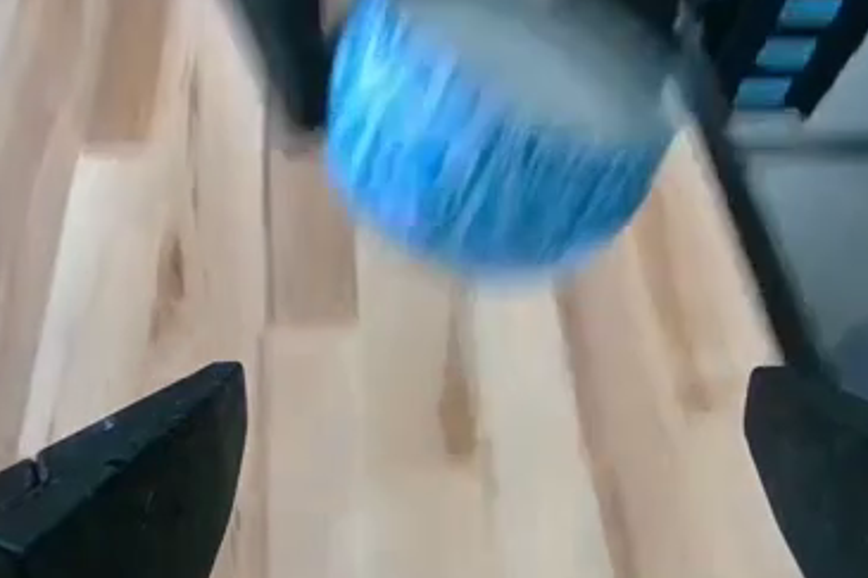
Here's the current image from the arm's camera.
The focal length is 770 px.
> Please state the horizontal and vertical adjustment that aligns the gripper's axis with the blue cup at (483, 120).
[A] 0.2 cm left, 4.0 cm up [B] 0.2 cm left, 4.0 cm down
[A] 0.2 cm left, 4.0 cm up
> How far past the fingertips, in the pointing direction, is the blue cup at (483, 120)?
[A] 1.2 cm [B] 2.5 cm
[A] 1.2 cm
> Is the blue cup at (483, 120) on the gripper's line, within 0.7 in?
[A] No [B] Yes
[A] No
